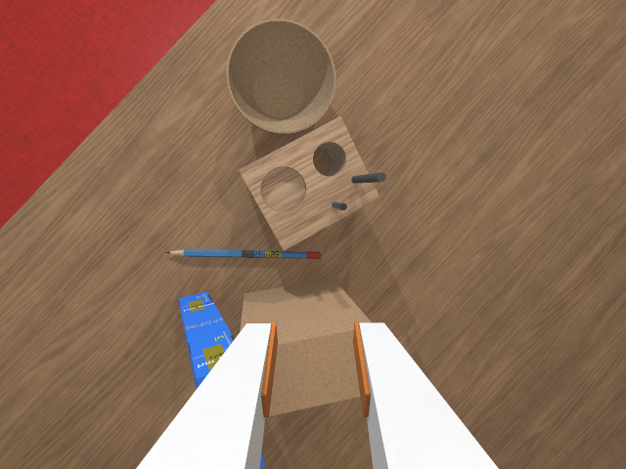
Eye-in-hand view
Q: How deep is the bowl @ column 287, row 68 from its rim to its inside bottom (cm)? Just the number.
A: 4.4
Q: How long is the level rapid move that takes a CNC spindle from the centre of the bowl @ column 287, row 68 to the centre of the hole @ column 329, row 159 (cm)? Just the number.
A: 7.6
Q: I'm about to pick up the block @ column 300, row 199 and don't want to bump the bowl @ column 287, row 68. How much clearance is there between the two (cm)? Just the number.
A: 0.6
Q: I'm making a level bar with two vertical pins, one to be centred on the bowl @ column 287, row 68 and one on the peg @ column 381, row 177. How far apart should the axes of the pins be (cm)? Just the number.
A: 10.1
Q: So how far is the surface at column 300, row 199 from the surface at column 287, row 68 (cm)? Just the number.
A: 13.6
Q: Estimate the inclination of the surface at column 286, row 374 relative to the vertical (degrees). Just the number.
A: 90
